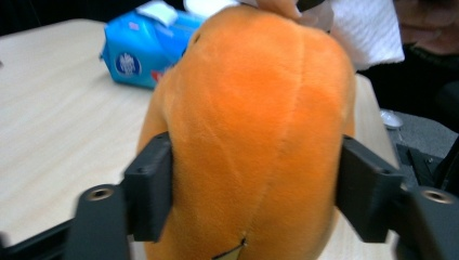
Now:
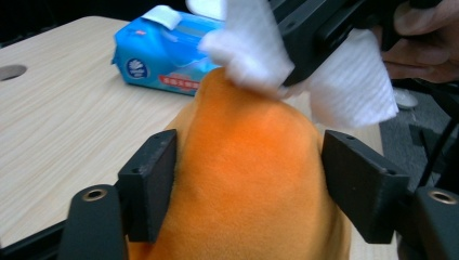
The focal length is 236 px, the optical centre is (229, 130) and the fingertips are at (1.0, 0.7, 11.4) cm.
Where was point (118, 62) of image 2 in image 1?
[107, 57]
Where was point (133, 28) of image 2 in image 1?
[126, 22]
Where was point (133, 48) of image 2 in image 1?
[125, 42]
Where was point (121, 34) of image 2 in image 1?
[112, 27]
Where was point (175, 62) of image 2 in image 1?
[171, 57]
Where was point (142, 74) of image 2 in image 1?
[133, 69]
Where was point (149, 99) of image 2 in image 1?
[140, 97]
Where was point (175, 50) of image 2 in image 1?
[171, 45]
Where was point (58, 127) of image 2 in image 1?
[32, 124]
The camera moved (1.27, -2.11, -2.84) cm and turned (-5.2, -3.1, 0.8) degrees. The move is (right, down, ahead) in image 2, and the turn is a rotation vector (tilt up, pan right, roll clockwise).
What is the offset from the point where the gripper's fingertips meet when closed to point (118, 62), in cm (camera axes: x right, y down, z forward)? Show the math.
Same point in image 1: (107, 57)
Lens distortion: small
With the camera's turn undone = (107, 57) rotated by (5.2, 3.1, -0.8) degrees = (118, 37)
Shift in y = 37 - 62 = -25 px
Pixels from centre = 37 - 130 = -93 px
Depth = (focal length * move down - pixels from centre * move ahead) / shift = (236 * (-2.11) - (-93) * (-2.84)) / (-25) = (-497.96 - 264.12) / (-25) = -762.08 / (-25) = 30.5 cm
Right of the camera ~ -14.5 cm
Down from the camera ~ -8.9 cm
From the fingertips = (right, down, depth) - fingertips = (-14.5, -8.9, 30.5) - (1.0, 0.7, 11.4) = (-15.5, -9.6, 19.1) cm
Between the fingers? no
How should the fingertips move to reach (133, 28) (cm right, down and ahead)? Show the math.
Same point in image 1: (126, 22)
Lens distortion: small
With the camera's turn undone = (126, 22) rotated by (5.2, 3.1, -0.8) degrees = (135, -1)
Shift in y = -1 - 28 = -29 px
Pixels from centre = -1 - 130 = -131 px
Depth = (focal length * move down - pixels from centre * move ahead) / shift = (236 * (-2.11) - (-131) * (-2.84)) / (-29) = (-497.96 - 372.04) / (-29) = -870 / (-29) = 30.0 cm
Right of the camera = (x - centre x) * depth / focal length = (133 - 229) * 30.0 / 236 = -12.2 cm
Down from the camera = (y - centre y) * depth / focal length = (28 - 130) * 30.0 / 236 = -13.0 cm
From the fingertips = (right, down, depth) - fingertips = (-12.2, -13.0, 30.0) - (1.0, 0.7, 11.4) = (-13.2, -13.7, 18.6) cm
Between the fingers? no
